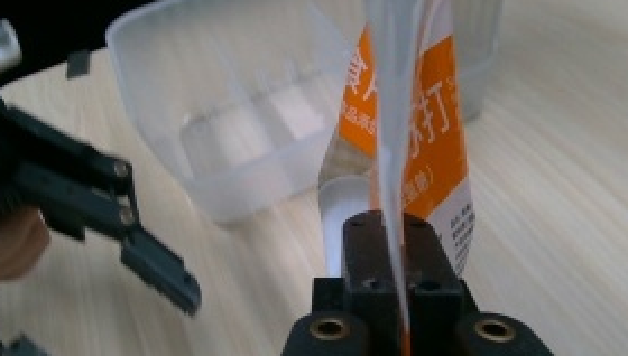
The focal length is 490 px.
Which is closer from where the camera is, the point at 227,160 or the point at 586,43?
the point at 227,160

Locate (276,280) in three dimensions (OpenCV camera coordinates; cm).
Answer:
(-2.2, 6.1, 28.6)

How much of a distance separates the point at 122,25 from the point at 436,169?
0.286 m

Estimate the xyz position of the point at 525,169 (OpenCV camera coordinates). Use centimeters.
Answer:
(13.8, -0.6, 31.2)

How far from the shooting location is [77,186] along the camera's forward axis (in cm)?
20.2

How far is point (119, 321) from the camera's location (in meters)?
0.285

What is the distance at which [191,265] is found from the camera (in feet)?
1.002

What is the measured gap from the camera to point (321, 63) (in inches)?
16.57

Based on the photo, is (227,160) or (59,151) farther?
(227,160)

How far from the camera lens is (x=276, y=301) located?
0.276 m

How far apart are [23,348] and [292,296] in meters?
0.140

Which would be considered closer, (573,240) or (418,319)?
(418,319)

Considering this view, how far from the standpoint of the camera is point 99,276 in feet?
1.021

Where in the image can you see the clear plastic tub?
[250,113]

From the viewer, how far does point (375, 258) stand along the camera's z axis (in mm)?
88

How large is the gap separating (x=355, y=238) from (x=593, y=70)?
354mm

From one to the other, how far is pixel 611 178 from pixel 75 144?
29.8 cm

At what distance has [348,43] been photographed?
0.385 m
